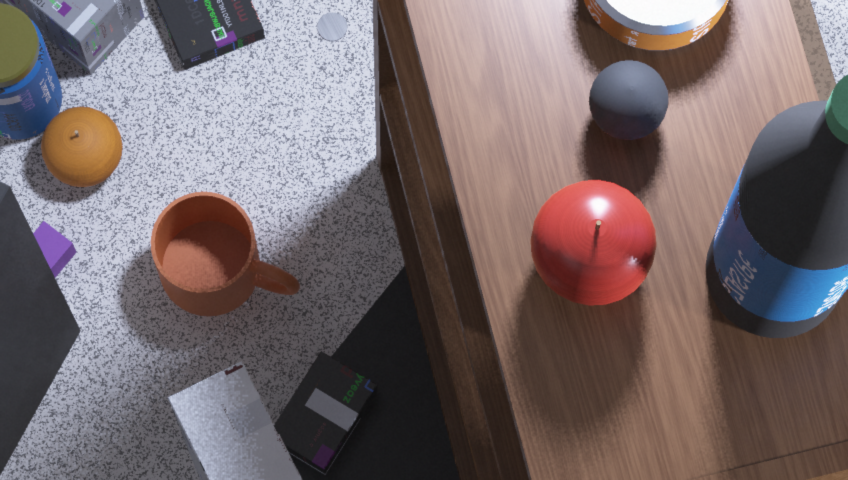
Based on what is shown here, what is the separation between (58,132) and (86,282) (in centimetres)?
11.7

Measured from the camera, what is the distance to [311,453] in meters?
2.04

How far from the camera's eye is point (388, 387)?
2084 mm

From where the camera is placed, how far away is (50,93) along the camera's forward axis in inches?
81.96

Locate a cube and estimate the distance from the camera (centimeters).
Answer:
[54, 247], 208.0 centimeters

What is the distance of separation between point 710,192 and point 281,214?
65.2 cm

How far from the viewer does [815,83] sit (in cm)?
211.0

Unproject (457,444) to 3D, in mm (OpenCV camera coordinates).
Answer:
(25, 152, 2058)

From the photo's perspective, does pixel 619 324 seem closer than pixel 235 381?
Yes

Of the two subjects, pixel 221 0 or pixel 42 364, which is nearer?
pixel 42 364

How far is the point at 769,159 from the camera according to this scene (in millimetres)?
1314

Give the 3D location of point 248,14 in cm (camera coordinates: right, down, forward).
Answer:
(-13.6, -17.4, 213.6)

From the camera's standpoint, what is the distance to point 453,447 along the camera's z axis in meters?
2.06

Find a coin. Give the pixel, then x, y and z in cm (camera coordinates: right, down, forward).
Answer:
[332,26], at (-7.1, -16.7, 215.5)

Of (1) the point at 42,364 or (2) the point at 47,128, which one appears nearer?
(1) the point at 42,364

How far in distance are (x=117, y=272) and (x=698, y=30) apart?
0.71 m

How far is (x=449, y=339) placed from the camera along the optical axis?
1886 millimetres

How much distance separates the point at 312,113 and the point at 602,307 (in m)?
0.67

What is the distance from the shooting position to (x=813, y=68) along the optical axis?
2113 mm
